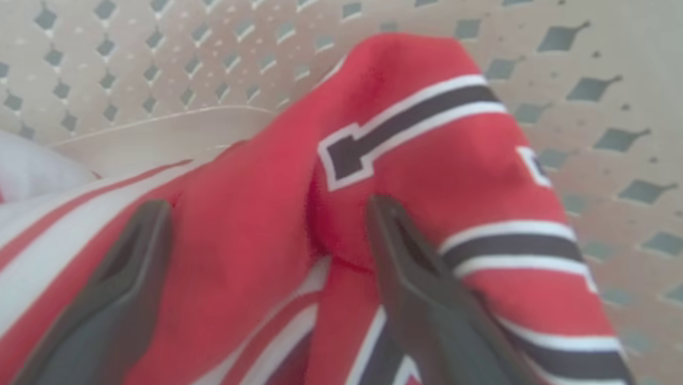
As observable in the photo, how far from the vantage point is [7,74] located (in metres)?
0.118

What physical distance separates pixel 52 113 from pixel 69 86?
1.5 cm

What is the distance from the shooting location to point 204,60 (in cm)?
14.4

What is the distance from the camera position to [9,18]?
0.328 feet

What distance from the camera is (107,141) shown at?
166 millimetres

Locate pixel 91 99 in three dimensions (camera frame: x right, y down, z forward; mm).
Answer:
(-80, -30, 146)

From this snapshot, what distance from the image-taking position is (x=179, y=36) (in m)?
0.132

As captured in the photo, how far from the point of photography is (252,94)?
0.158 meters

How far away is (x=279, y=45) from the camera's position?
0.137 metres

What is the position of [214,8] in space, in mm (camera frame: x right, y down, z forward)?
(-33, -49, 123)

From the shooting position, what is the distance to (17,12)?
99 millimetres

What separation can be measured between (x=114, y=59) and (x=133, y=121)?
0.128ft

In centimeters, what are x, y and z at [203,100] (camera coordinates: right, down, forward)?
(-4.8, -3.2, 16.6)

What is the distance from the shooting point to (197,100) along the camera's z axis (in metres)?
0.166
